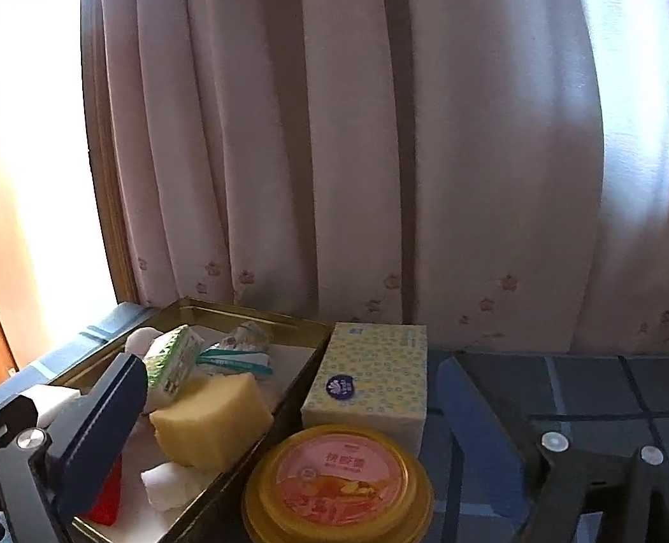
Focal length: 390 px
Measured from the camera, the round yellow container at (338, 498) is 19.8 cm away.
In camera coordinates, the tissue box at (367, 377) has a depth of 30.2 cm.
The distance between the lens and point (381, 110) is 33.0 cm.
Checking point (132, 387) against point (256, 330), the one with less depth is point (132, 387).
The actual distance between the tissue box at (367, 377) and the round yellow container at (338, 498) is close to 11.6 cm.
